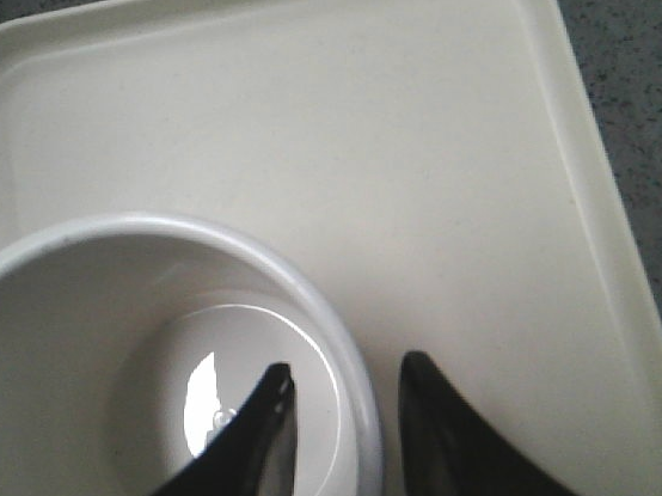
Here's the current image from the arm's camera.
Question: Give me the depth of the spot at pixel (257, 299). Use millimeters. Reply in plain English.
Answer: The spot at pixel (257, 299) sits 192 mm from the camera.

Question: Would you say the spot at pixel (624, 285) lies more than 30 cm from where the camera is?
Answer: no

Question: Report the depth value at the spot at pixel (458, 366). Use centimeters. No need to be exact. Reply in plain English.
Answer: From the lens, the spot at pixel (458, 366) is about 19 cm away.

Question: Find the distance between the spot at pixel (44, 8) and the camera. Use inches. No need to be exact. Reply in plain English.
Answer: The spot at pixel (44, 8) has a depth from the camera of 9 in.

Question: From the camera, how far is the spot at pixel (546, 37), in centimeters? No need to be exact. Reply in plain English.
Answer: The camera is separated from the spot at pixel (546, 37) by 21 cm.

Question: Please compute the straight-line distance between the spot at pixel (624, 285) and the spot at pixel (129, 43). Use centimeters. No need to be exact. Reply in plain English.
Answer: The spot at pixel (624, 285) and the spot at pixel (129, 43) are 19 cm apart.

